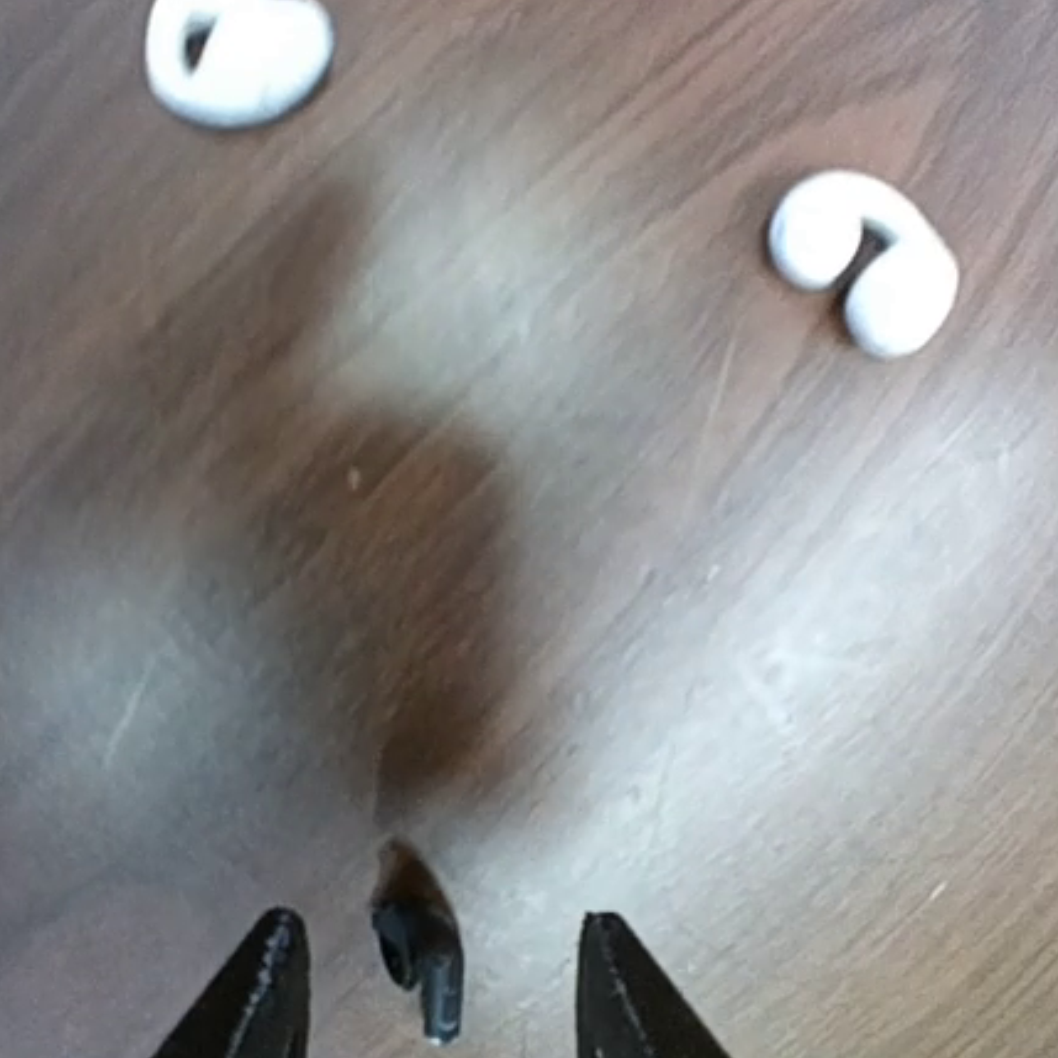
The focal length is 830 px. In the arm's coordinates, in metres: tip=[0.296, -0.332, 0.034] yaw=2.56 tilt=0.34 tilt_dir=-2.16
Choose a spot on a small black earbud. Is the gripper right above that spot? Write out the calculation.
Small black earbud: pixel (422, 965)
Going straight down, the gripper lands at: (442, 853)
Error right in the picture ≈ -0.004 m
Error up in the picture ≈ -0.018 m
Picture right, in the arm's axes = (cos(yaw), sin(yaw)) = (cos(2.56), sin(2.56)) = (-0.836, 0.549)
Picture up, in the arm's axes = (-sin(yaw), cos(yaw)) = (-0.549, -0.836)
Move = error right * picture right + error up * picture up = -0.004 * (-0.836, 0.549) + (-0.018) * (-0.549, -0.836) = (0.013, 0.013) m
Target = tip + move = (0.296, -0.332) + (0.013, 0.013) = (0.309, -0.319) m
Distance to move = sqrt(0.013^2 + 0.013^2) = 0.018 m
Lined up (within 0.02 m)? 0.018 < 0.02, so yes
